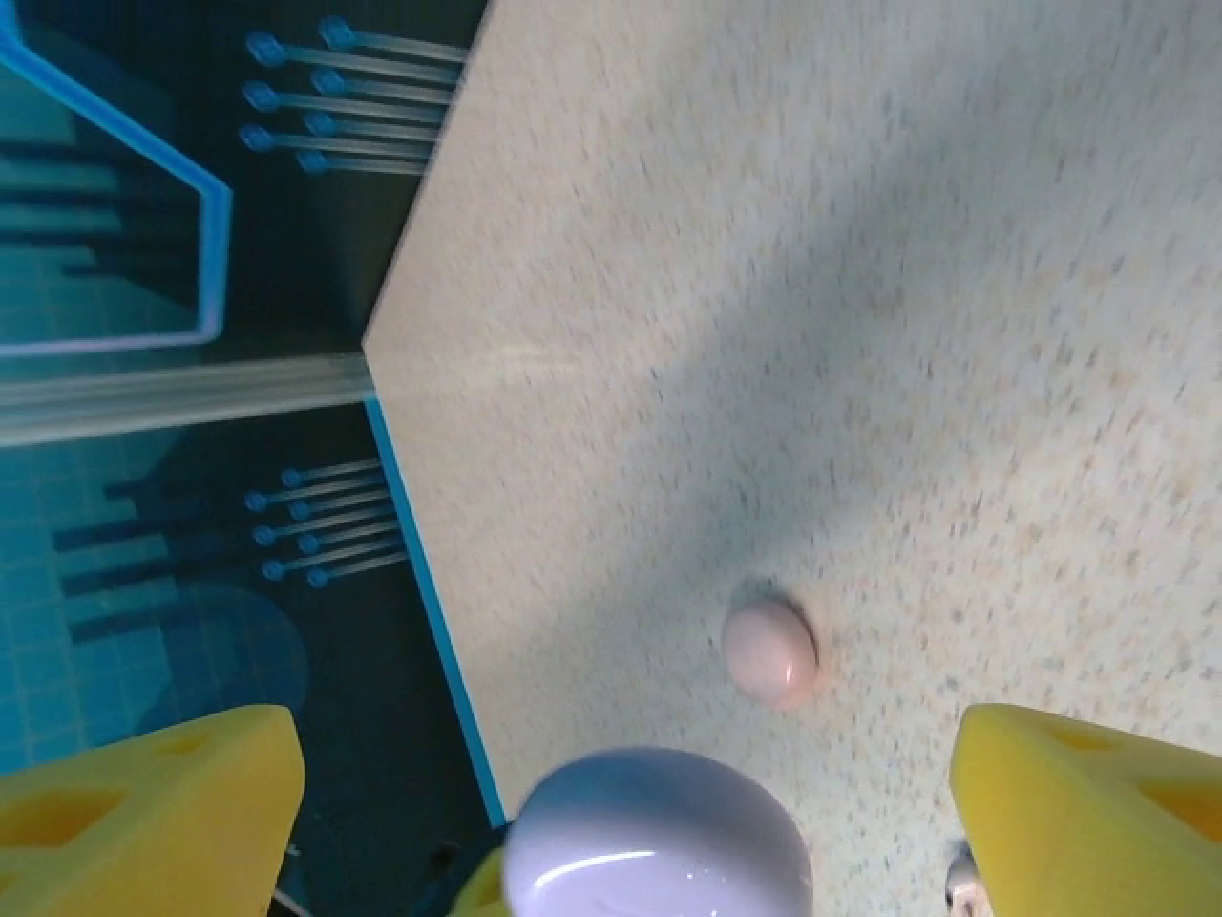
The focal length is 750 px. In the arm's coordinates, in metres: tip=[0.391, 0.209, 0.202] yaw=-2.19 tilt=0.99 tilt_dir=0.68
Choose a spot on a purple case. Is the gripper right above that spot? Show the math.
Purple case: pixel (659, 837)
Spot straight below the gripper: (1219, 496)
Error right in the image ≈ -0.003 m
Error up in the image ≈ -0.020 m
Image right, in the arm's axes = (cos(yaw), sin(yaw)) = (cos(-2.19), sin(-2.19)) = (-0.580, -0.814)
Image up, in the arm's axes = (-sin(yaw), cos(yaw)) = (0.814, -0.580)
Move = error right × image right + error up × image up = -0.003 × (-0.580, -0.814) + (-0.020) × (0.814, -0.580) = (-0.015, 0.014) m
New position = tip + move = (0.391, 0.209) + (-0.015, 0.014) = (0.376, 0.223) m
Distance to move = √((-0.015)² + 0.014²) = 0.021 m
Lined up (within 0.02 m)? 0.021 ≥ 0.02, so no
